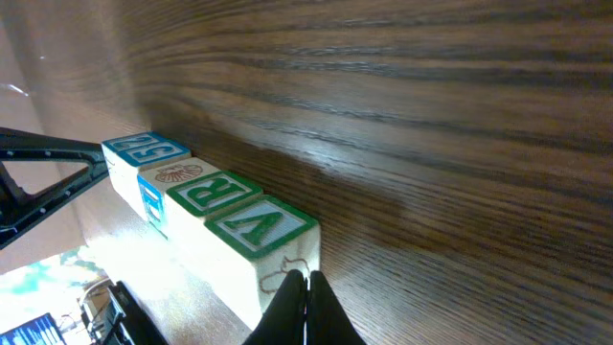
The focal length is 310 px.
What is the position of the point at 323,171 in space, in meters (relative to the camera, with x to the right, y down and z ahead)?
(0.006, 0.000, 0.101)

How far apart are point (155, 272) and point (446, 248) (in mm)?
320

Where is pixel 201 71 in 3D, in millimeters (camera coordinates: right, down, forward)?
(-46, -45, 139)

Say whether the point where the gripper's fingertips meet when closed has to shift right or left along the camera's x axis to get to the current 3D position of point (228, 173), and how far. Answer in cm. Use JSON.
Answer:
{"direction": "left", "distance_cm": 3.4}

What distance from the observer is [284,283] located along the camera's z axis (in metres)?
0.08

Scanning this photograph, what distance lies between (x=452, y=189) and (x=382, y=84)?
30 mm

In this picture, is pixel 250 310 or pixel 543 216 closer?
pixel 543 216

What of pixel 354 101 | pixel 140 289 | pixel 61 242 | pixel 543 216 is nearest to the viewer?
pixel 543 216

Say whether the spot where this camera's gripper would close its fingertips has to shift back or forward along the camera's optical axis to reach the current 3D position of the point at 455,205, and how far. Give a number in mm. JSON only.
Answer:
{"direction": "back", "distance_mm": 22}

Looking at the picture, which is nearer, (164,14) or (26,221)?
(164,14)

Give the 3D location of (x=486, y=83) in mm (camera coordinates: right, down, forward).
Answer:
(36, -17, 61)

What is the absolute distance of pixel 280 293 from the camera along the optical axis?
0.248 feet

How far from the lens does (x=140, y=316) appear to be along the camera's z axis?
1.488ft

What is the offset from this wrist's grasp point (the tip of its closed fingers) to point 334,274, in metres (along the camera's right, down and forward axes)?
(0.011, 0.002, 0.017)

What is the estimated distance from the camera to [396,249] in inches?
3.48

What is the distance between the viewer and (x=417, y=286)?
3.42 inches

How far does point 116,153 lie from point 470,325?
17.1 cm

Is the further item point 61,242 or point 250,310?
point 61,242

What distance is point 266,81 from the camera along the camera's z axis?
0.358ft

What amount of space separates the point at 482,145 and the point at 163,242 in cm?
26.2

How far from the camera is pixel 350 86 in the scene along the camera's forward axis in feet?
0.28

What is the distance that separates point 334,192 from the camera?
100mm

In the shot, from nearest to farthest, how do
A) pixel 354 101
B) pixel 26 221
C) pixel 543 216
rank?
pixel 543 216 → pixel 354 101 → pixel 26 221

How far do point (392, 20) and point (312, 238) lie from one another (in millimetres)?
69

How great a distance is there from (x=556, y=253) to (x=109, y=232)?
52.5cm

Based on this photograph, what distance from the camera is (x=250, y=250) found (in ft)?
0.31

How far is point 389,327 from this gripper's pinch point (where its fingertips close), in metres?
0.03
